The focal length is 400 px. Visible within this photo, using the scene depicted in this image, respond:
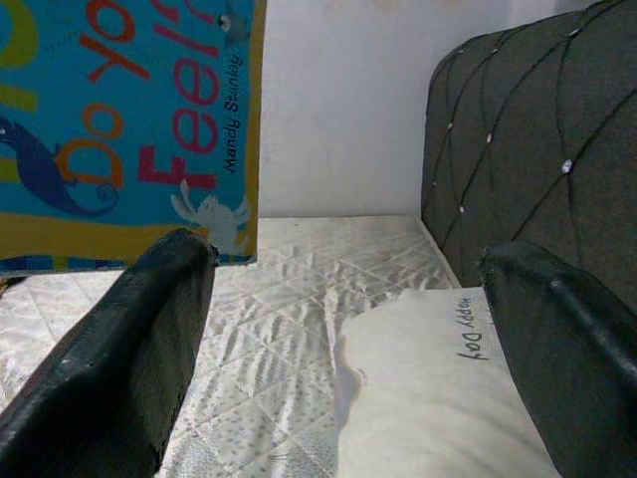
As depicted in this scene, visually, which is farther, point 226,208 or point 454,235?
point 454,235

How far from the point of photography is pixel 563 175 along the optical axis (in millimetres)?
549

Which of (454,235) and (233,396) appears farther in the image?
(454,235)

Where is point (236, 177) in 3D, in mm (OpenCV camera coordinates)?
(-46, -33, 229)

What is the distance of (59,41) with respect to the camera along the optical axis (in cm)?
15.9

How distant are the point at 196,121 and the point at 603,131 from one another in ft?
1.572

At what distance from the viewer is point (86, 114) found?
0.166 m

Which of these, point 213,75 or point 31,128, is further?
point 213,75

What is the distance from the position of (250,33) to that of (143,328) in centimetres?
21.6

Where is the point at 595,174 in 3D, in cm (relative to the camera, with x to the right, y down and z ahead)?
(33.0, -7.3, 48.6)

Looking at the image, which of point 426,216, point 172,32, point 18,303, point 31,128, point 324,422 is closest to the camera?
point 31,128

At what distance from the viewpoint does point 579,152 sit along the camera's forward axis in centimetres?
51.6

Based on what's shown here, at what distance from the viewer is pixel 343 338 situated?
65.4 centimetres

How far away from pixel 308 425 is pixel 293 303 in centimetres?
34.4

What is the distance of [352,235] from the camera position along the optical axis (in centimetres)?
127.8

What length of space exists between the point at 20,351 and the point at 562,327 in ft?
3.192

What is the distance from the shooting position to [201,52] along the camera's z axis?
0.694ft

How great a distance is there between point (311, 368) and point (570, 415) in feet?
2.269

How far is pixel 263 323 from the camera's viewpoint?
0.860m

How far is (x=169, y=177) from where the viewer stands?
197mm

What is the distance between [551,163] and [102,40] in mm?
585

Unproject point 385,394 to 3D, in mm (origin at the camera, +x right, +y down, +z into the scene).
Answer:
(76, 181, 466)

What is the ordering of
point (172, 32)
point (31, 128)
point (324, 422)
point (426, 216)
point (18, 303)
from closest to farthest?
point (31, 128) < point (172, 32) < point (324, 422) < point (18, 303) < point (426, 216)
